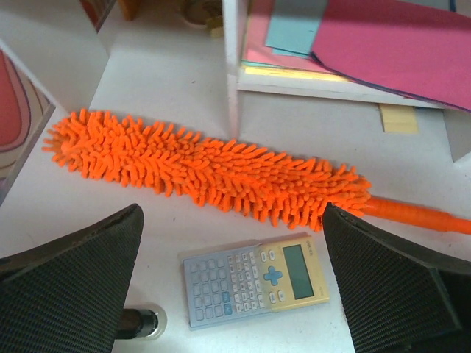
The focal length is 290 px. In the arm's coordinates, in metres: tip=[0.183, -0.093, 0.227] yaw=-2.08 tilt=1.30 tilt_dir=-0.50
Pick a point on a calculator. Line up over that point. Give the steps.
Calculator: pixel (254, 279)
Spot straight below the gripper: (236, 264)
Offset right in the image ≈ 0.021 m
Offset up in the image ≈ -0.016 m
Image right, in the arm's axes = (cos(yaw), sin(yaw)) = (cos(-2.08), sin(-2.08)) = (-0.487, -0.873)
Image up, in the arm's axes = (-sin(yaw), cos(yaw)) = (0.873, -0.487)
Move = offset right * image right + offset up * image up = 0.021 * (-0.487, -0.873) + (-0.016) * (0.873, -0.487) = (-0.024, -0.011) m
New position = tip + move = (0.183, -0.093) + (-0.024, -0.011) = (0.159, -0.104) m
Distance to move = sqrt((-0.024)^2 + (-0.011)^2) = 0.026 m
Lined up before moving (within 0.02 m)? 0.026 >= 0.02, so no
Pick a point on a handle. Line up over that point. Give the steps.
Handle: pixel (416, 215)
Spot straight below the gripper: (236, 264)
Offset right in the image ≈ 0.218 m
Offset up in the image ≈ 0.054 m
Image right, in the arm's axes = (cos(yaw), sin(yaw)) = (cos(-2.08), sin(-2.08)) = (-0.487, -0.873)
Image up, in the arm's axes = (-sin(yaw), cos(yaw)) = (0.873, -0.487)
Move = offset right * image right + offset up * image up = 0.218 * (-0.487, -0.873) + 0.054 * (0.873, -0.487) = (-0.059, -0.217) m
New position = tip + move = (0.183, -0.093) + (-0.059, -0.217) = (0.124, -0.310) m
Distance to move = sqrt((-0.059)^2 + (-0.217)^2) = 0.225 m
Lined up before moving (within 0.02 m)? 0.225 >= 0.02, so no
